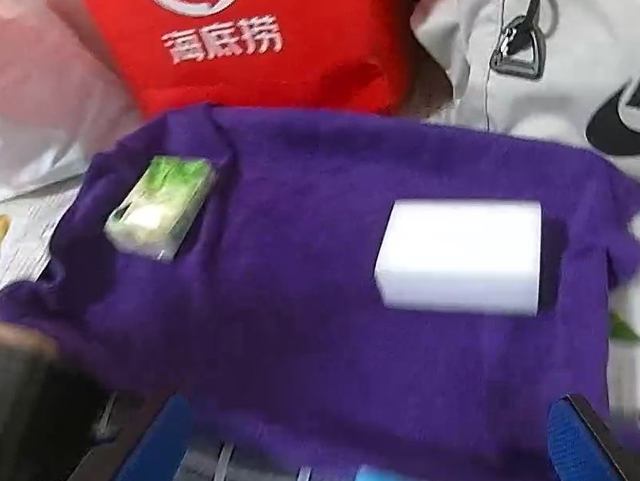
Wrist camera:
Q1. If a spotlight crossed the photo starting at the left edge, would it light the white sponge block located at (446, 255) before or after lighting the centre?
A1. After

Q2. Scanning this image right to left, as in Arabic, would you reach the white sponge block located at (446, 255) after or before the centre?
A2. Before

